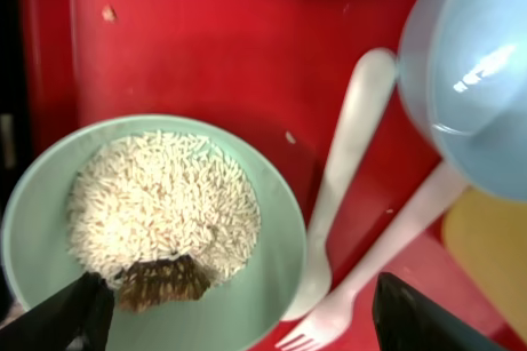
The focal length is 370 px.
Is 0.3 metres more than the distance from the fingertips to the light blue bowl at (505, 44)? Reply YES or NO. YES
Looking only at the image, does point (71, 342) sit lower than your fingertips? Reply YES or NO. YES.
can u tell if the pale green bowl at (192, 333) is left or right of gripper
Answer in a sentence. For alignment with the pale green bowl at (192, 333), the direction of travel is left.
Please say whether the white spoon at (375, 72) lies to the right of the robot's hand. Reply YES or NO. YES
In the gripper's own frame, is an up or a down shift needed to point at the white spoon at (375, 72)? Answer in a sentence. For pointing at the white spoon at (375, 72), the required vertical shift in gripper coordinates is up.
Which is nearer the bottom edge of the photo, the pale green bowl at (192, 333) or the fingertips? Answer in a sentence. The pale green bowl at (192, 333) is nearer the bottom of the photo than the fingertips.
